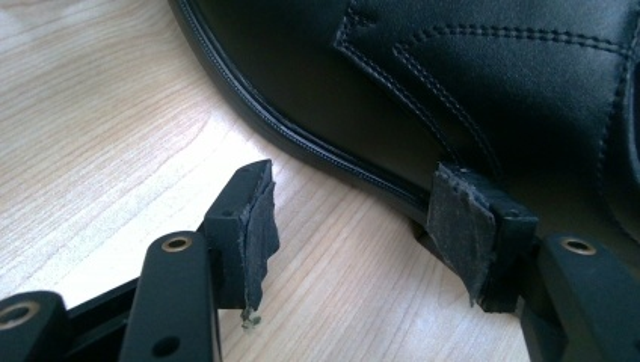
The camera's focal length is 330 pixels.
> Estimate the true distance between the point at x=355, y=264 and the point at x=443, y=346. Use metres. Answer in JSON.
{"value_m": 0.050}
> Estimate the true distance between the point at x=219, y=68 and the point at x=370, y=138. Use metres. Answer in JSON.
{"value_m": 0.070}
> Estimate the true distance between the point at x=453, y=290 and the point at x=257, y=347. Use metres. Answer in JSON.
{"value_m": 0.088}
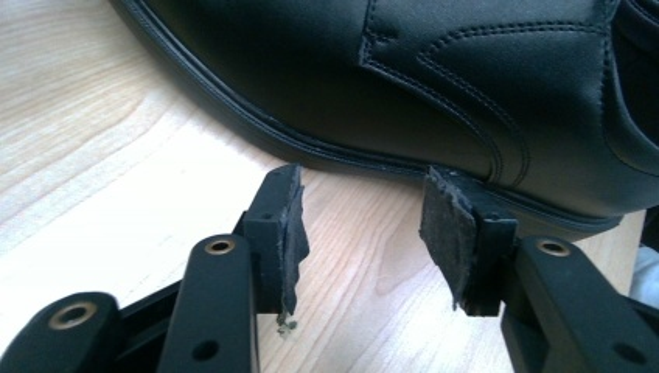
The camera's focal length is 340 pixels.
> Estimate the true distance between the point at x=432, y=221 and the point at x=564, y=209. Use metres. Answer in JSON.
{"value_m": 0.081}
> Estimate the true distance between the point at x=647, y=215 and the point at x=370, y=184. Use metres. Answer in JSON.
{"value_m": 0.221}
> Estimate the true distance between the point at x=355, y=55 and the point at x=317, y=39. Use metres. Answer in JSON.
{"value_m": 0.014}
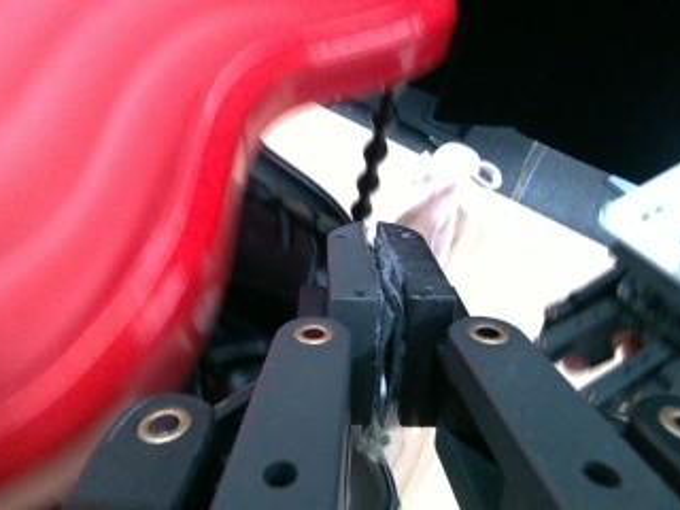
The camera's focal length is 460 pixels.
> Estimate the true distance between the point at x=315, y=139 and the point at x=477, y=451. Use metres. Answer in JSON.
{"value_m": 0.550}
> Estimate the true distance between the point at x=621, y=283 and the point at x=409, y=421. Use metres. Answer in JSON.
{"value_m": 0.226}
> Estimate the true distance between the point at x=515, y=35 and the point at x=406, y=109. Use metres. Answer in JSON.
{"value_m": 0.416}
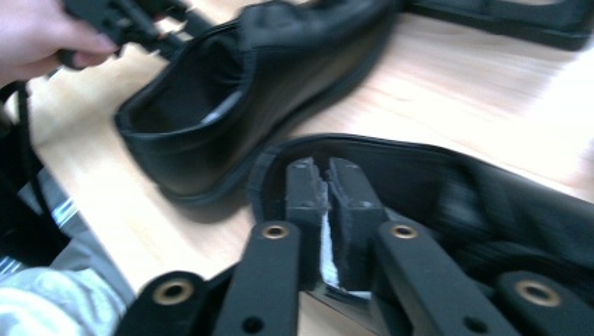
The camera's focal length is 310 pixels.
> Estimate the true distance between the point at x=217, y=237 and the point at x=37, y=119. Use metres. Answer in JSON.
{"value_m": 0.326}
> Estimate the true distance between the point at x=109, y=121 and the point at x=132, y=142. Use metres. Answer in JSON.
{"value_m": 0.208}
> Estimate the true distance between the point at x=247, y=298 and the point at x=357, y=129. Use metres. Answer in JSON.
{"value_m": 0.218}
